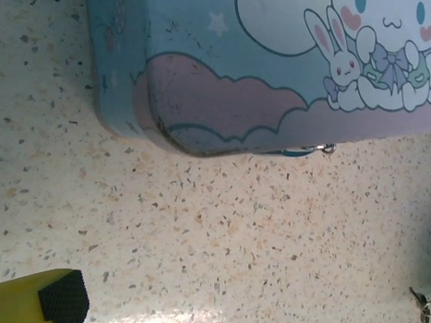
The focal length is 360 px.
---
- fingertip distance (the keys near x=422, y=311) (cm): 26
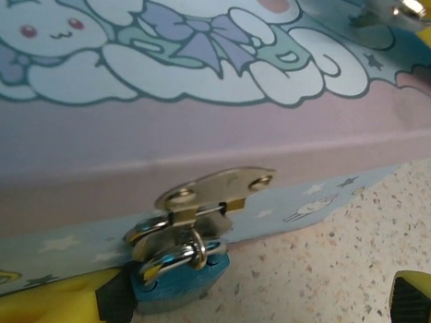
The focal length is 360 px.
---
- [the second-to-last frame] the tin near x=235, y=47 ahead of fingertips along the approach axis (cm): 3
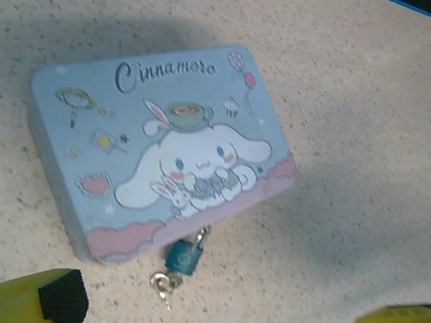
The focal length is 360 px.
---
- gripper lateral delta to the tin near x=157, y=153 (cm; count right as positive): -7
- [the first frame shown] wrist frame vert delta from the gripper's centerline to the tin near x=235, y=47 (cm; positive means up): 6
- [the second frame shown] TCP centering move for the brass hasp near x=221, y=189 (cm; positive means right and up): -1, 4
